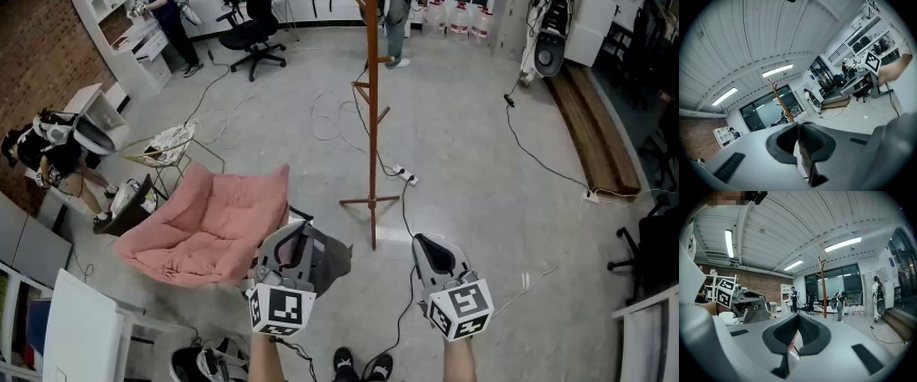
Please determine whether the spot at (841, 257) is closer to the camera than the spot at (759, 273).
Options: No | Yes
Yes
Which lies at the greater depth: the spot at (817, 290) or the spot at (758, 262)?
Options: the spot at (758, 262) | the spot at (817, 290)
the spot at (817, 290)
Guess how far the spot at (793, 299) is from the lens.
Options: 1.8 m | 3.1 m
3.1 m
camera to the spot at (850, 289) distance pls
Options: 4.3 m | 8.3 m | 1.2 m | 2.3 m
2.3 m
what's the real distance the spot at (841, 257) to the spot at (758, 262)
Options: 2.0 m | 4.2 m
4.2 m
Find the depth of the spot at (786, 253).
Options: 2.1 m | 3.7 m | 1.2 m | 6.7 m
2.1 m
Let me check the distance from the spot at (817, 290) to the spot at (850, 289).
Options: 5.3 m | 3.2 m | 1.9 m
1.9 m
